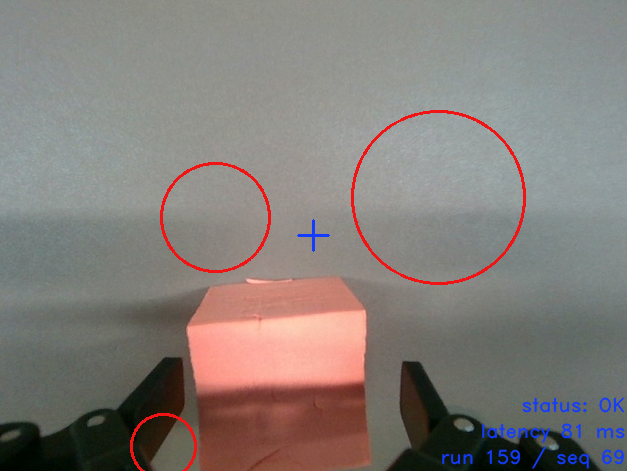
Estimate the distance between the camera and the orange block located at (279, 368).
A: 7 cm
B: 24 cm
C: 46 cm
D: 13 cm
D: 13 cm
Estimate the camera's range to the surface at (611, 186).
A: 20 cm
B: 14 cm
A: 20 cm
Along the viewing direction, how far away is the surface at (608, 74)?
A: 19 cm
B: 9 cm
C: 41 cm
A: 19 cm
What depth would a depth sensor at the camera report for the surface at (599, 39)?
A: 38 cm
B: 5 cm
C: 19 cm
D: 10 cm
C: 19 cm
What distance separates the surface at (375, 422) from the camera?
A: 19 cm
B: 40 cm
A: 19 cm
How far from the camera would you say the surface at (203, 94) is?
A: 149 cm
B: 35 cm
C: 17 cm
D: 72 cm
C: 17 cm
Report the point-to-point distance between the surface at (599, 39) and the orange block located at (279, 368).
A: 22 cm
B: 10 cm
A: 22 cm
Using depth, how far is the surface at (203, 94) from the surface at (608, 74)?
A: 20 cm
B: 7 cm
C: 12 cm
A: 20 cm
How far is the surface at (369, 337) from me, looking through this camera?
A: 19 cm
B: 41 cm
A: 19 cm
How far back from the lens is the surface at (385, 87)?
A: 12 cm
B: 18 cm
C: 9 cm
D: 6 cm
B: 18 cm
